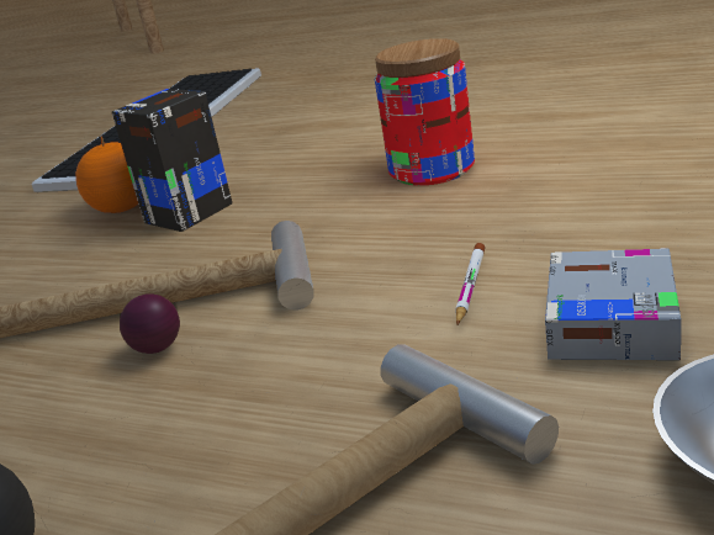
[request] Give me the range from the camera to the jar near column 424, row 111. A rough figure will do. Spell it out.
[reply] Seven hundred sixty millimetres.
[request] How far is the ball near column 149, row 323 from where the picture was taken? A rough figure will do. Spell it out.
[reply] Five hundred seventy-six millimetres.
[request] Ranking the hammer near column 385, row 455 and the pen near column 469, row 282 by distance from the camera, which comes out farther?
[reply] The pen.
